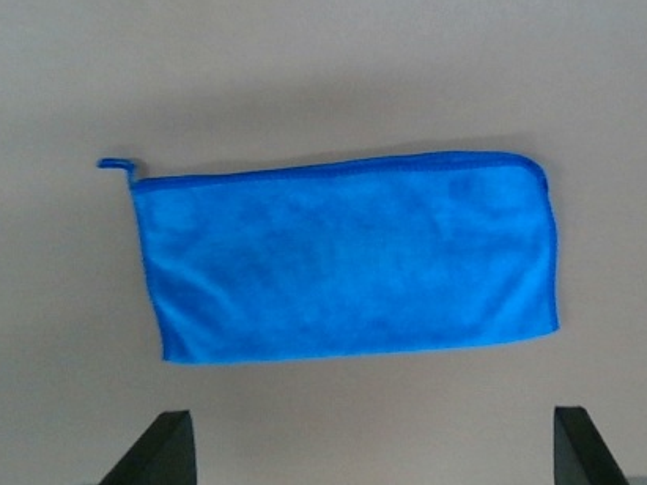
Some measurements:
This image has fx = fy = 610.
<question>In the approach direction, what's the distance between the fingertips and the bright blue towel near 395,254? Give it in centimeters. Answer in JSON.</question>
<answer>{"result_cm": 27.6}</answer>
